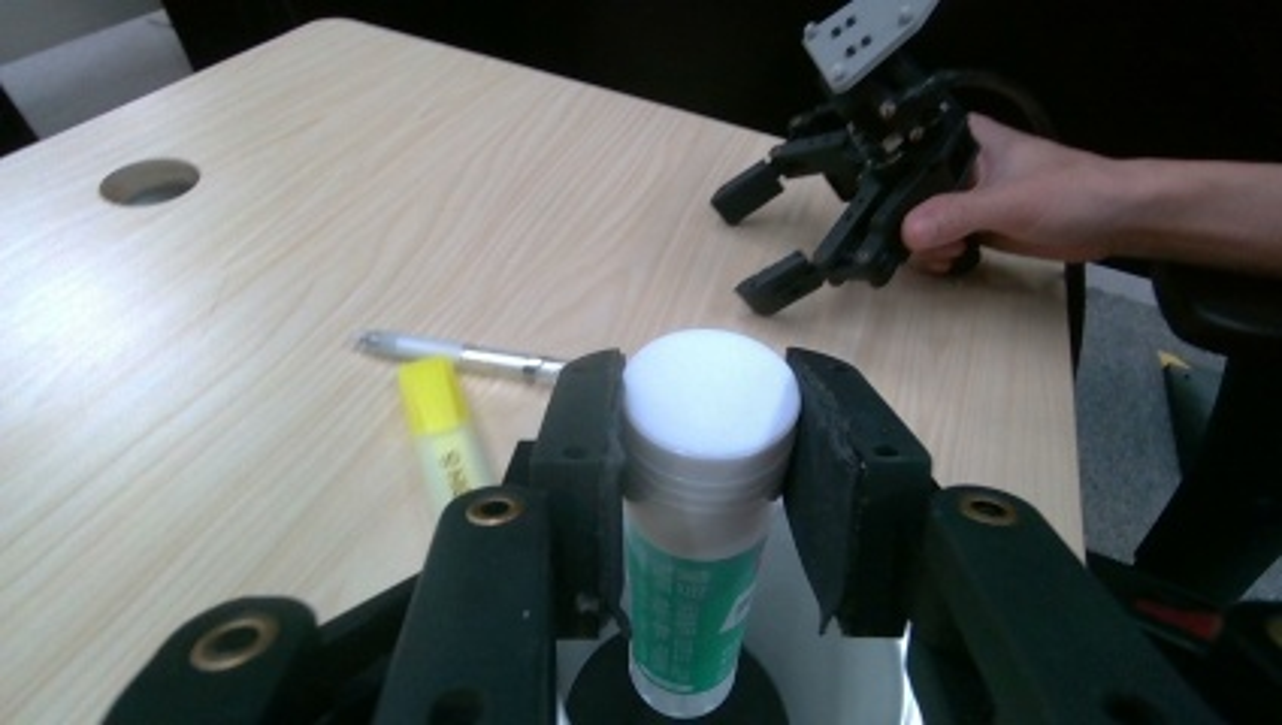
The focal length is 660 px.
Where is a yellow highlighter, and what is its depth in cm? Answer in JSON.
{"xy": [455, 466], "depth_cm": 25.6}
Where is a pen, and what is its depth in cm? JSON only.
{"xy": [394, 345], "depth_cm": 30.5}
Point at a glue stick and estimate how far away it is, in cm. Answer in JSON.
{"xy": [709, 385], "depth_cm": 9.4}
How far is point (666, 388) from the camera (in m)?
0.094
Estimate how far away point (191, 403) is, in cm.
28.2
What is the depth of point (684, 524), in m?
0.096
